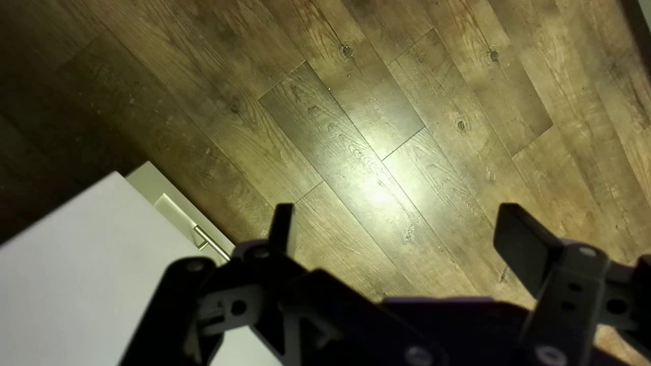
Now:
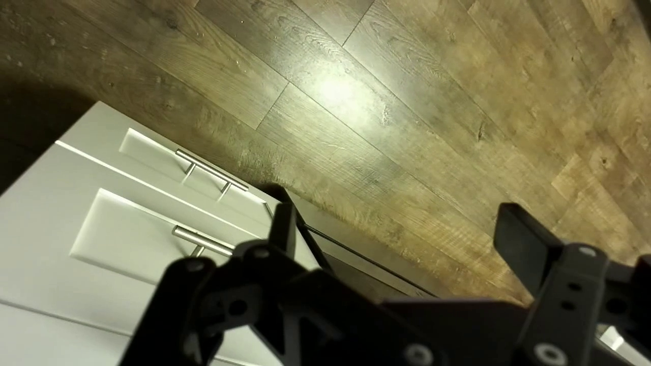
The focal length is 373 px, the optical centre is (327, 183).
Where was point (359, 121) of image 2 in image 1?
[381, 232]
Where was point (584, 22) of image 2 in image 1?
[634, 194]
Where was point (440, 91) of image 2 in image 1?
[469, 224]
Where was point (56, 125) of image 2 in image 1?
[107, 167]
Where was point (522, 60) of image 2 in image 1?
[561, 215]
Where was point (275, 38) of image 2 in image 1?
[321, 140]
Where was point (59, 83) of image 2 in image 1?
[124, 134]
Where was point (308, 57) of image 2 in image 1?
[347, 163]
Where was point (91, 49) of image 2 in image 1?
[160, 113]
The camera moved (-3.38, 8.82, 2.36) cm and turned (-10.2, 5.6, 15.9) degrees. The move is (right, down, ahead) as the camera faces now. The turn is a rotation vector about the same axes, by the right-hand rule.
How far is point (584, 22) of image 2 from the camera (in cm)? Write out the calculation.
In image 1: (634, 194)
Lens distortion: small
Without the rotation = (634, 194) rotated by (10.2, -5.6, -15.9) degrees = (568, 53)
Disparity in y = 53 - 22 = 31 px
Pixels from centre = 53 - 183 = -130 px
Depth = (focal length × move down - pixels from centre × move ahead) / disparity = (373 × 8.82 - (-130) × 2.36) / 31 = (3289.86 - (-306.8)) / 31 = 3596.66 / 31 = 116.0 cm
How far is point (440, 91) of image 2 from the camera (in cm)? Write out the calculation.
In image 1: (469, 224)
Lens distortion: small
Without the rotation = (469, 224) rotated by (10.2, -5.6, -15.9) degrees = (426, 123)
Disparity in y = 123 - 91 = 32 px
Pixels from centre = 123 - 183 = -60 px
Depth = (focal length × move down - pixels from centre × move ahead) / disparity = (373 × 8.82 - (-60) × 2.36) / 32 = (3289.86 - (-141.6)) / 32 = 3431.46 / 32 = 107.2 cm
